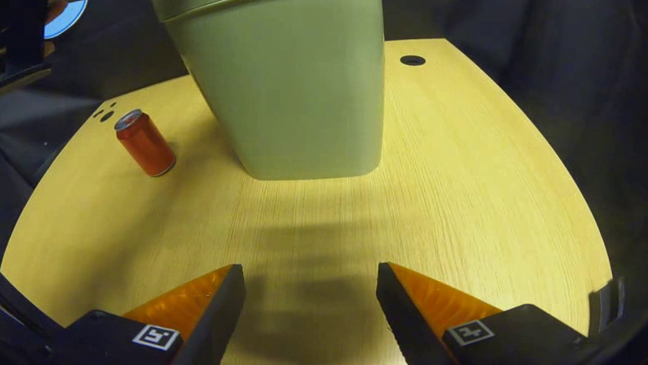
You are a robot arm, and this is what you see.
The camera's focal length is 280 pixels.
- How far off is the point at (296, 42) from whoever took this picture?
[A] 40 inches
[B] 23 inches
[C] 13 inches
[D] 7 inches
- [D]
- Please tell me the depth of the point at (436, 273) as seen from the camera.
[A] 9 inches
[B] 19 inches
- [A]
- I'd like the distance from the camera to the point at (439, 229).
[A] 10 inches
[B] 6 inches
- [A]
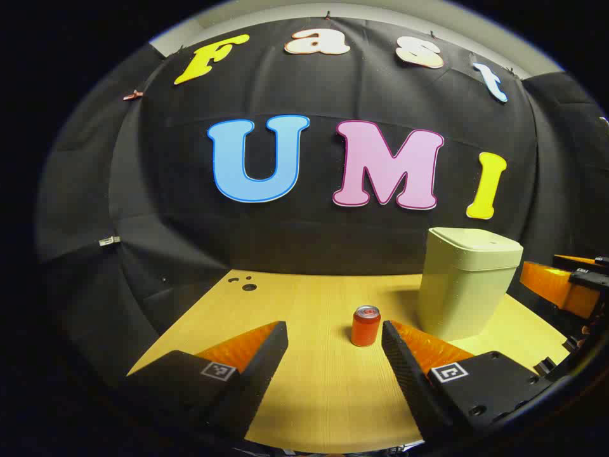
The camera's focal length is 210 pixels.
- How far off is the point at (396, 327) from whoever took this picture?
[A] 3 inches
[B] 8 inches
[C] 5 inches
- [C]
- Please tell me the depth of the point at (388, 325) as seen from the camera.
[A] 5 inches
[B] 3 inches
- [A]
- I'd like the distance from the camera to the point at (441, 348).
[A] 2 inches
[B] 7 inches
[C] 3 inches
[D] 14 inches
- [C]
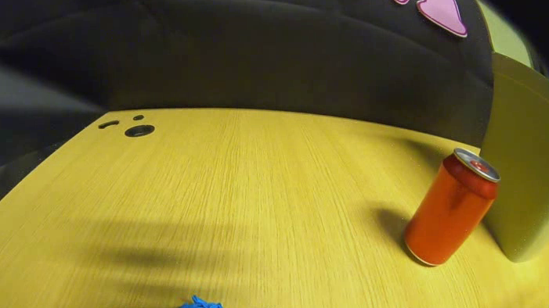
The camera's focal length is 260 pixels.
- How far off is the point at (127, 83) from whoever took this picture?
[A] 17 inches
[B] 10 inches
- [A]
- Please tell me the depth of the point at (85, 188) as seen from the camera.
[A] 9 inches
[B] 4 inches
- [A]
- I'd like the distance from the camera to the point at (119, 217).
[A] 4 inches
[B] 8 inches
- [B]
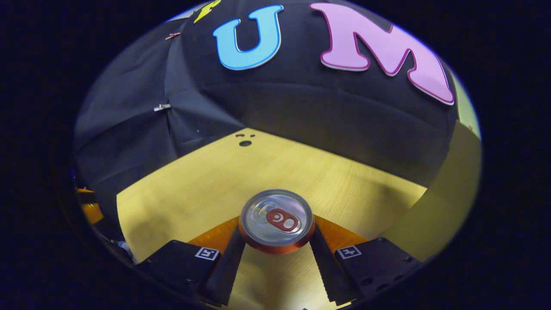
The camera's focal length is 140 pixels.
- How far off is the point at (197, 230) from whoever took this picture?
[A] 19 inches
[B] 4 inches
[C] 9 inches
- [C]
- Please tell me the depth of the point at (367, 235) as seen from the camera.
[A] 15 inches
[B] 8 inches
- [B]
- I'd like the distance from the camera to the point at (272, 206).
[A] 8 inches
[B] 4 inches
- [B]
